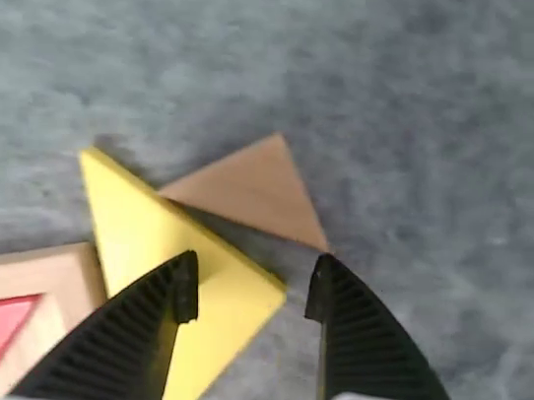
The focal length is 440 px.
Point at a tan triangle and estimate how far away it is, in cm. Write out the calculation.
Location: (254, 191)
Opposite edges: (242, 224), (274, 133)
Apparent size = √((274 − 242)² + (224 − 133)²) = 96 px
Actual size ≈ 2.6 cm
Depth = focal length × actual size ÷ apparent size = 440 × 2.6 ÷ 96 = 11.9 cm
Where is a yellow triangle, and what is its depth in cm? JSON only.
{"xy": [143, 233], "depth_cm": 12.1}
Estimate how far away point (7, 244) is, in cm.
12.8
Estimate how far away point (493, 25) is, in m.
0.111
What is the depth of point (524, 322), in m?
0.130
